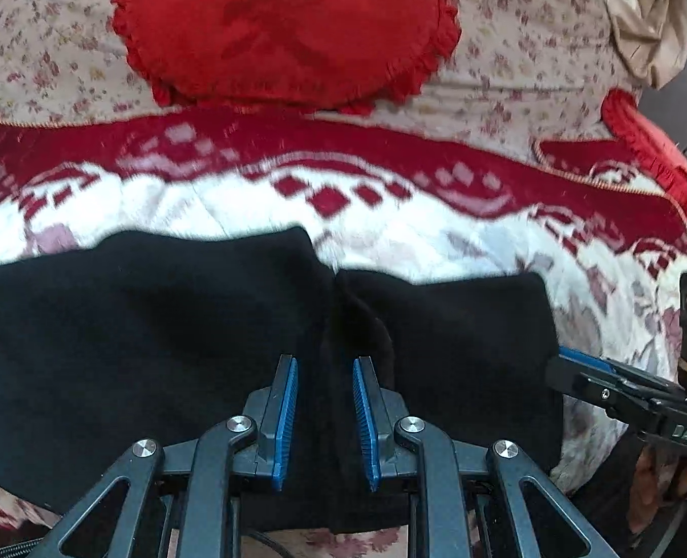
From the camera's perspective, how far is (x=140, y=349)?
0.382 feet

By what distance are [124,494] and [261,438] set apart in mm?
40

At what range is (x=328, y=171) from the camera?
23.7 centimetres

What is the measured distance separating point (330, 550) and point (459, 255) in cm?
21.9

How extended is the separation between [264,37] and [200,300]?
299 millimetres

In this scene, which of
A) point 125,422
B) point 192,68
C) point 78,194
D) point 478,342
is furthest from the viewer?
point 192,68

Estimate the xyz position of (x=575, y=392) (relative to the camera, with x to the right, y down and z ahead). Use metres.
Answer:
(0.130, 0.060, 0.129)

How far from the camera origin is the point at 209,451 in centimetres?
6.1

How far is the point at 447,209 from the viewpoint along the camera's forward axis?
0.250 meters

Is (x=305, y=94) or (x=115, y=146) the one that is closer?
(x=115, y=146)

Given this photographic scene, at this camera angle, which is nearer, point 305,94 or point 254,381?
point 254,381

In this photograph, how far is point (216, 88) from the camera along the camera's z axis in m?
0.299

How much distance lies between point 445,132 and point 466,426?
44.4cm

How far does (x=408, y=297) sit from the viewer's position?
5.43 inches

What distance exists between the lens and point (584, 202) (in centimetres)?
35.2

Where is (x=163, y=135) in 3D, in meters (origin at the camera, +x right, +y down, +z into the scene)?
(-0.154, -0.128, 0.217)

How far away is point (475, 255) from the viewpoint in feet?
0.753
